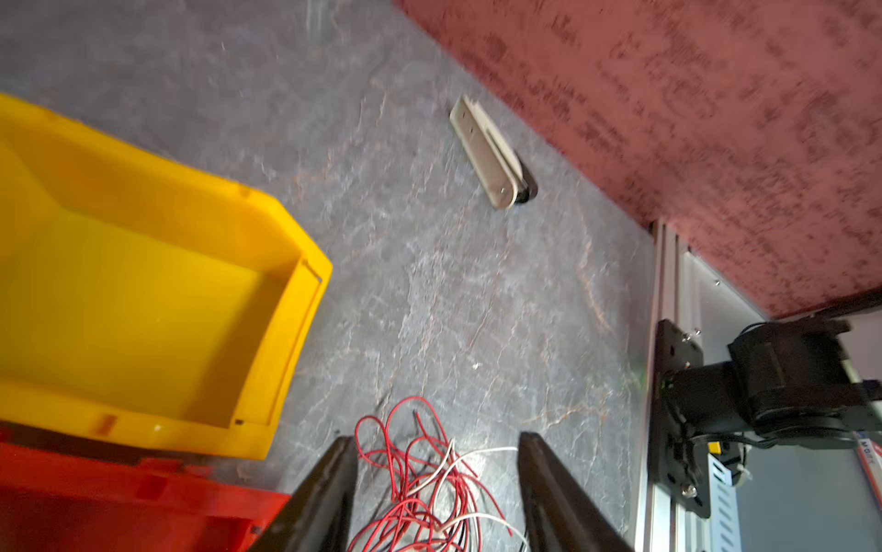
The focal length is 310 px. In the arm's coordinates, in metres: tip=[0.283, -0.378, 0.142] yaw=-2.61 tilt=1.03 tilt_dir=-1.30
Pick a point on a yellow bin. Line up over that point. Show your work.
Yellow bin: pixel (143, 306)
Where the gripper would land: (352, 454)
Offset right in the picture ≈ -0.141 m
Offset up in the picture ≈ 0.075 m
Picture right, in the arm's axes = (cos(yaw), sin(yaw)) = (cos(-2.61), sin(-2.61)) = (-0.862, -0.507)
Picture up, in the arm's axes = (-sin(yaw), cos(yaw)) = (0.507, -0.862)
Move = offset right · picture right + offset up · picture up = -0.141 · (-0.862, -0.507) + 0.075 · (0.507, -0.862) = (0.160, 0.007) m
New position = tip + move = (0.283, -0.378) + (0.160, 0.007) = (0.443, -0.371) m
Length of the move = √(0.160² + 0.007²) = 0.160 m
Lined up before moving (within 0.02 m)? 0.160 ≥ 0.02, so no
